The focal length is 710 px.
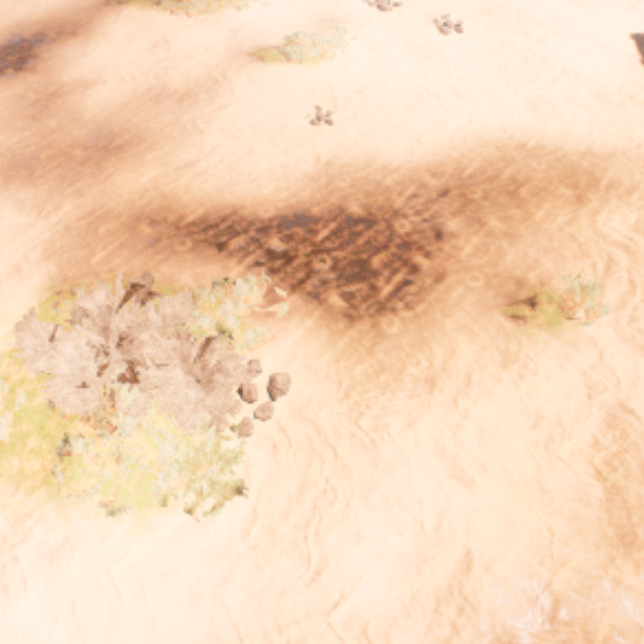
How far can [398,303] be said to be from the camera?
6350 mm

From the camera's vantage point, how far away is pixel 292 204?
7381 millimetres

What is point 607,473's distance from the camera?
5.19m

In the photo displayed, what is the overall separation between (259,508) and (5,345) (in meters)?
2.71

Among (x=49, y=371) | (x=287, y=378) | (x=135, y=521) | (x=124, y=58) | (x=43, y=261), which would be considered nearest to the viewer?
(x=135, y=521)

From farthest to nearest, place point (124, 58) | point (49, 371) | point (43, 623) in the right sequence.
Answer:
point (124, 58) → point (49, 371) → point (43, 623)

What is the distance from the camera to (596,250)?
271 inches

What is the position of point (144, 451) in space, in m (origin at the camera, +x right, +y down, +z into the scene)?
(-1.34, 0.92, 5.29)

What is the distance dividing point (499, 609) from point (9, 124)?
7926 mm

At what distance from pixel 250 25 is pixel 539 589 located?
9261 mm

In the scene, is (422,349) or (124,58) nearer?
(422,349)

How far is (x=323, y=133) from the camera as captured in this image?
8.41 metres

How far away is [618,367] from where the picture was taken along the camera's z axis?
5859mm

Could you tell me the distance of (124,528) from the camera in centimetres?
486

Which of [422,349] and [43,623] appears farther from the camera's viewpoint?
[422,349]

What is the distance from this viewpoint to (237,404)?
5381mm

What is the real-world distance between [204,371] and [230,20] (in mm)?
7916

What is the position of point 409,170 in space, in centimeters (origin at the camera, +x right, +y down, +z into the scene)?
(95, -174, 787)

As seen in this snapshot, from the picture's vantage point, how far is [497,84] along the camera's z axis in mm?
9350

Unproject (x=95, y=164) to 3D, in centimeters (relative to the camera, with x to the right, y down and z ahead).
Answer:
(-270, -189, 799)

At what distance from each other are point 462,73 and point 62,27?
672 centimetres

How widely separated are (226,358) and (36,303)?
6.87ft

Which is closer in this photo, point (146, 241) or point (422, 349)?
point (422, 349)
